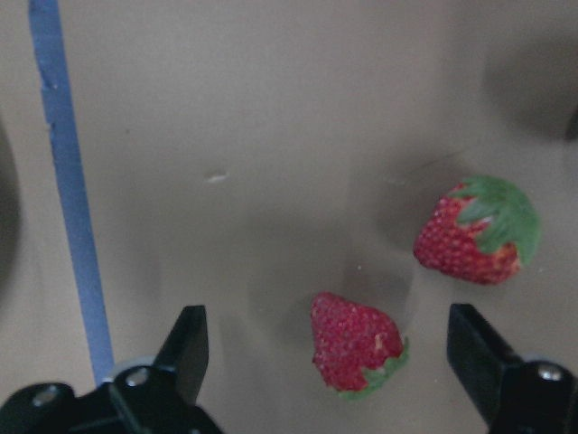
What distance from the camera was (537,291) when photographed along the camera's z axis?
15.1 cm

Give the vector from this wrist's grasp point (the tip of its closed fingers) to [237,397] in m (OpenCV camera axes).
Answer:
(-0.036, 0.038, 0.019)

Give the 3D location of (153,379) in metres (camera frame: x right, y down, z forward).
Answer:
(-0.034, 0.039, 0.101)

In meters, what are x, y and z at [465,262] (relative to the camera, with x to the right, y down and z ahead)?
(0.047, 0.013, 0.118)

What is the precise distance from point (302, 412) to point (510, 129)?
13.6 cm

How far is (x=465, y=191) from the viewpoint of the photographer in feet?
0.40

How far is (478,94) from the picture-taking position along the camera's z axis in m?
0.13

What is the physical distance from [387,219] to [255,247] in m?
0.05

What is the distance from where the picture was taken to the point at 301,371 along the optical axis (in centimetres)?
17.1

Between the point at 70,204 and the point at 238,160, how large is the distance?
0.06m

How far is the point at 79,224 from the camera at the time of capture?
0.491 feet

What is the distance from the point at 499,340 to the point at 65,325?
157 mm

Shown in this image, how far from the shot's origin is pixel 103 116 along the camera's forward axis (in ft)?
0.44

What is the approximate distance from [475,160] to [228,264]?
9.1 cm

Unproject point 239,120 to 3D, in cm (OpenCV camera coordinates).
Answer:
(-1.8, -3.0, 13.3)

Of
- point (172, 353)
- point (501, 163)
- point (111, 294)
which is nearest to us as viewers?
point (172, 353)

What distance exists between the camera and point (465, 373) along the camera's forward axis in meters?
0.13

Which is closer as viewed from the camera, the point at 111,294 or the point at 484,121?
the point at 484,121

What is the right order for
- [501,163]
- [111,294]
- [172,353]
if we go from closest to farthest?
[172,353], [501,163], [111,294]

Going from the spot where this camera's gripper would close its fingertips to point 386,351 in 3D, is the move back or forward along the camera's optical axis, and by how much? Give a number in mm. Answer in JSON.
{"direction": "back", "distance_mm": 27}

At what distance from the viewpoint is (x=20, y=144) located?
13.9 centimetres

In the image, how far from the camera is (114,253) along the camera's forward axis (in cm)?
15.4

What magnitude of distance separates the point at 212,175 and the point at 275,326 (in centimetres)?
6.3

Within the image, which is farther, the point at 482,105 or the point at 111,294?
the point at 111,294

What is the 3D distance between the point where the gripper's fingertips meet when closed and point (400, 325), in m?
0.03

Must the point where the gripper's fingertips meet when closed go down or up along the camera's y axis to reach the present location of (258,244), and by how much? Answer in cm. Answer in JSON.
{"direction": "up", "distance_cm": 2.8}
